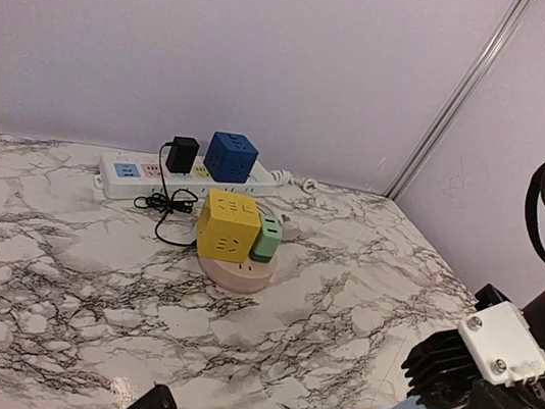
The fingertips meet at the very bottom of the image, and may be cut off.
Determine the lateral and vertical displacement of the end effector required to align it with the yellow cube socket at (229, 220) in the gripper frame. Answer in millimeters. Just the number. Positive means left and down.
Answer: (98, 57)
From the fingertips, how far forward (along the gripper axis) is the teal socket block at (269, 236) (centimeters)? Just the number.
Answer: 30.0
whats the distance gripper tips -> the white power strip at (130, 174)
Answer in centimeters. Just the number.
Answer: 43.6
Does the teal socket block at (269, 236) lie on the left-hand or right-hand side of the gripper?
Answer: left
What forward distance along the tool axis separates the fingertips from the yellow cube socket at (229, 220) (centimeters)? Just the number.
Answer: 27.1
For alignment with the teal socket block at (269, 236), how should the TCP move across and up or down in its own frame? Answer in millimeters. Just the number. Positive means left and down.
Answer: (59, 89)
